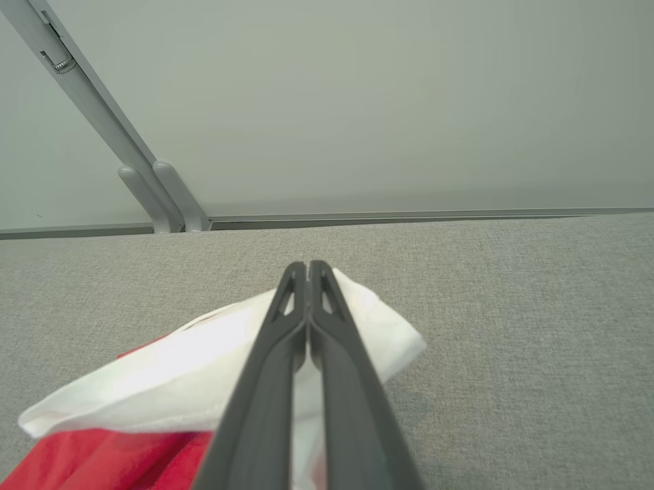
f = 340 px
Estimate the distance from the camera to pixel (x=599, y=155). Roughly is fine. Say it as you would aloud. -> four hundred sixty-seven millimetres
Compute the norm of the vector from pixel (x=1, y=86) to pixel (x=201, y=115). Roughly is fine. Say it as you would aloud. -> three hundred three millimetres
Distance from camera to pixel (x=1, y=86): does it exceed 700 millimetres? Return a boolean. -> false
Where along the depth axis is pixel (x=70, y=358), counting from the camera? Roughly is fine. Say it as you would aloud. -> two hundred twelve millimetres
